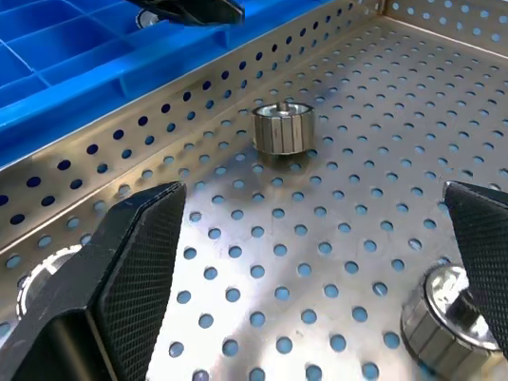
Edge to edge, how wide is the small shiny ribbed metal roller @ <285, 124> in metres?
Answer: Somewhere near 0.032 m.
